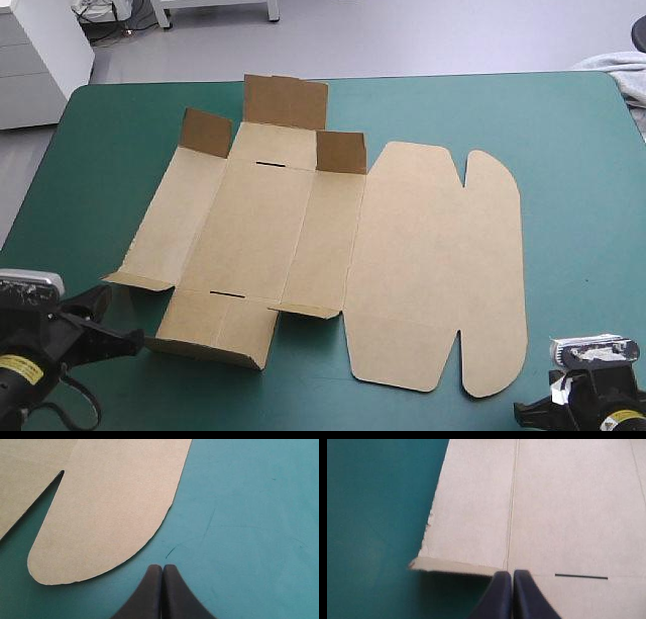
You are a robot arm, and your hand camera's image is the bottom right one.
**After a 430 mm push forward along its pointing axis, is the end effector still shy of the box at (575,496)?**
nope

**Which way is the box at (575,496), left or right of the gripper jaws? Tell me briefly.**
Right, judging by the image.

